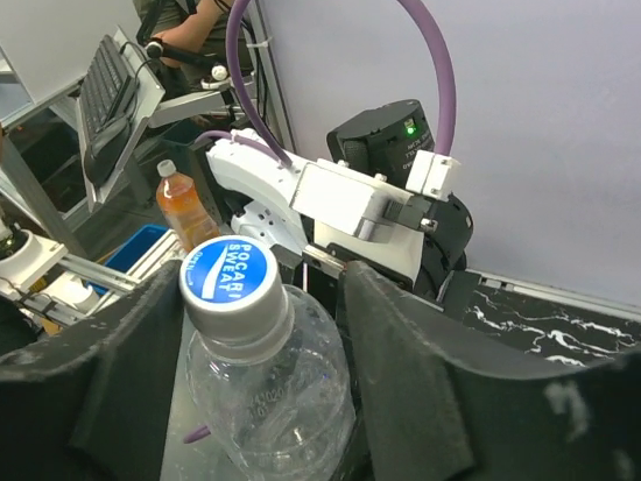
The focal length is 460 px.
To put the orange-coloured bottle at (x=178, y=200) at the cap at (x=240, y=311), which way in the frame must it move? Answer with up or down. Format: JSON

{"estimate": "down"}

The cap at (x=240, y=311) is fixed in place. Closer to the camera or farther from it: which way does the orange-coloured bottle at (x=178, y=200) have to go to reach it? Format: JSON

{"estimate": "closer"}

Is the cap at (x=240, y=311) too wide to fit in the gripper, which opens to 10 millimeters? Format: JSON

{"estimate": true}

Should the orange-coloured bottle at (x=178, y=200) be slid right or left to be centred horizontally, assuming the camera doesn't move? Format: JSON

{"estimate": "right"}

